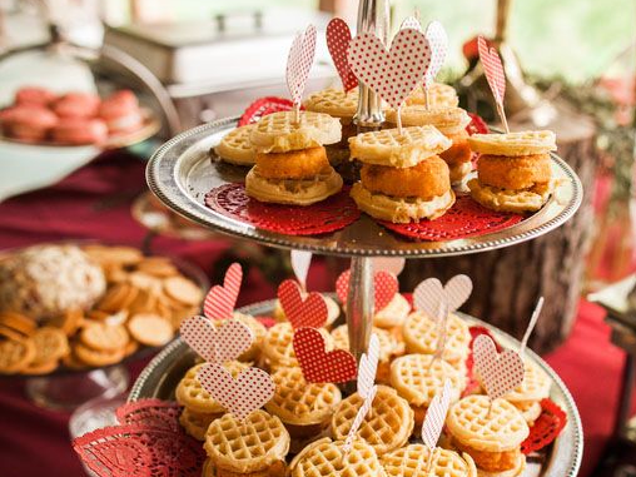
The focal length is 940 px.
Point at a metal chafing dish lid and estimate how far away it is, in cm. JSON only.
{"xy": [217, 45], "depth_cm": 128.1}
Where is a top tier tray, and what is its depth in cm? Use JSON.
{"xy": [361, 238], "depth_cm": 55.3}
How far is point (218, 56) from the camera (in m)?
1.28
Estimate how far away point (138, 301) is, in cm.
101.9
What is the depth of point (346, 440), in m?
0.63
